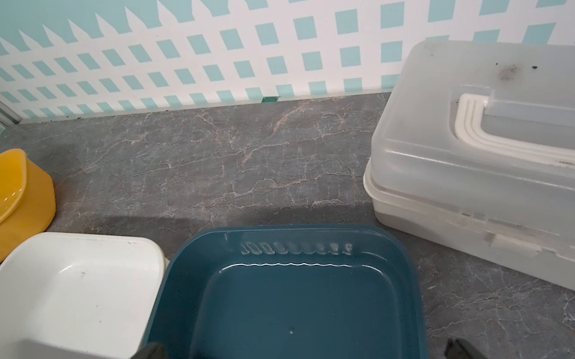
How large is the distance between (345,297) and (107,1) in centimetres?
52.5

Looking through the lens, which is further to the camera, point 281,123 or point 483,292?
point 281,123

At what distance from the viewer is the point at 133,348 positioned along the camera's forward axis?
12.98 inches

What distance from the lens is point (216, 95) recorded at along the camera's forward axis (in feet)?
1.869

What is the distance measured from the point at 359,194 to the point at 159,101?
0.465 m

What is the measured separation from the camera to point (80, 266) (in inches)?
16.47

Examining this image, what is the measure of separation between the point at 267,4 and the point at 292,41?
5.7 centimetres

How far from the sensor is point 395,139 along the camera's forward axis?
0.751 ft

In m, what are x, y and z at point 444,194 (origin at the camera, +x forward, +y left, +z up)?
(0.228, -0.129, -0.012)

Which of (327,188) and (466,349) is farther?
(327,188)

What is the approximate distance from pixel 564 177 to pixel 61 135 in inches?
31.48

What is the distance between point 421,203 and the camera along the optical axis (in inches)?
9.73

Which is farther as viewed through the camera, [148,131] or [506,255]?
[148,131]

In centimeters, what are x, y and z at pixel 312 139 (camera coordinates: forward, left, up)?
(43.0, -3.8, 5.4)

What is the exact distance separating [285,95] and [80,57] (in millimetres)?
387

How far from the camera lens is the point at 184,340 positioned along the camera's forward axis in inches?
11.79

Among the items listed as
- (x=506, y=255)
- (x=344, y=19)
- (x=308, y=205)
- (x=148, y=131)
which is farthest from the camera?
(x=148, y=131)

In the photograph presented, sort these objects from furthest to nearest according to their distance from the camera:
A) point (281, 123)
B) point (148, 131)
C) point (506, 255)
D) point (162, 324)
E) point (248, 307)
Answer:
point (148, 131), point (281, 123), point (248, 307), point (162, 324), point (506, 255)

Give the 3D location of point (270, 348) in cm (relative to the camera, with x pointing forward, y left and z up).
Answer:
(28.6, 1.7, -16.2)

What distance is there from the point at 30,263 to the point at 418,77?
509 millimetres

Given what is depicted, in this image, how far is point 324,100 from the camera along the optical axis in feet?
1.532

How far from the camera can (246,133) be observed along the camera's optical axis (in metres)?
0.476

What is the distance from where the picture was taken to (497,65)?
237 mm
